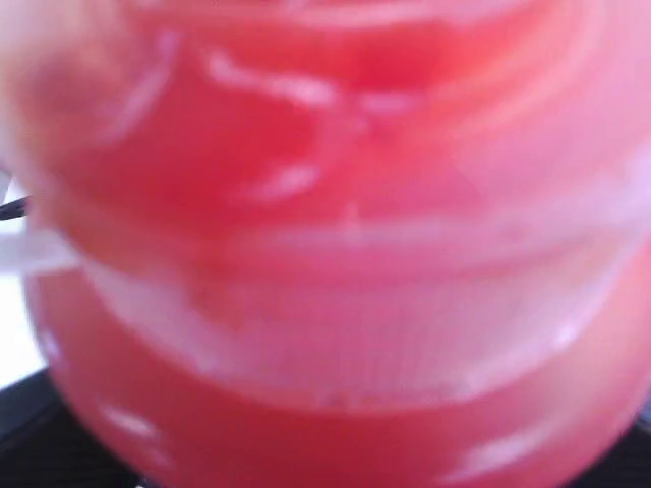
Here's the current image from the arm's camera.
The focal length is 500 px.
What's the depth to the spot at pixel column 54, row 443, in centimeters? Along the camera's viewing axis, the spot at pixel column 54, row 443 is 6.0 cm out.
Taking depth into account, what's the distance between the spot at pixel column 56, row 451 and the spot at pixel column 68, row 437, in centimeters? Measured in 3D, the distance from the spot at pixel column 56, row 451 to the spot at pixel column 68, row 437 is 0.4 cm.
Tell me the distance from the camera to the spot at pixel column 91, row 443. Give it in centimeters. The spot at pixel column 91, row 443 sits 6.0 cm from the camera.
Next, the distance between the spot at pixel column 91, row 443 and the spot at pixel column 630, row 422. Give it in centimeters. The distance separating the spot at pixel column 91, row 443 and the spot at pixel column 630, row 422 is roughly 6.8 cm.
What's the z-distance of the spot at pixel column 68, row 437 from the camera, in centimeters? The spot at pixel column 68, row 437 lies at roughly 6.1 cm from the camera.
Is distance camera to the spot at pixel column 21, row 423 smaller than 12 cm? Yes.
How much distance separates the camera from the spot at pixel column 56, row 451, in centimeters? From the lens, the spot at pixel column 56, row 451 is about 5.7 cm away.
